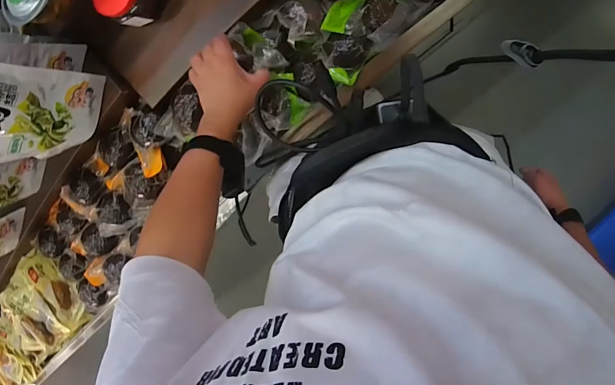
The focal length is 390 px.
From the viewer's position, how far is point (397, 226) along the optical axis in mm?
262

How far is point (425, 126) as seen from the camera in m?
0.369

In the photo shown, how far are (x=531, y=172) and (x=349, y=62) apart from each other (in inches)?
14.14

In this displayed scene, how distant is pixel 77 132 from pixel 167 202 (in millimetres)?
316

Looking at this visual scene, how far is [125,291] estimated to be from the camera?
31.0 centimetres

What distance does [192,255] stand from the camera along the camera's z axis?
380mm

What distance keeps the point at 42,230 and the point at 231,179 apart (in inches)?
22.06

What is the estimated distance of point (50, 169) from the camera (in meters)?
0.642

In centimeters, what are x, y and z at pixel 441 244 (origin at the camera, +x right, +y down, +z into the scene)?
(8.5, 3.1, 23.3)

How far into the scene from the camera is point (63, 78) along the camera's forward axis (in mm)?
484

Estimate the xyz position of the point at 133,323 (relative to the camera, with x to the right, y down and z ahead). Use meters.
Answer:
(-0.139, 0.104, 0.275)

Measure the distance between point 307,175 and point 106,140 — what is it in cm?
50.7

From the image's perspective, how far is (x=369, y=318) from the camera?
201mm

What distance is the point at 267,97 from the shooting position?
621 mm

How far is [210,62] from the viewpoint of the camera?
1.704ft

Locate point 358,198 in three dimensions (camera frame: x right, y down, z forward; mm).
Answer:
(42, 5, 321)
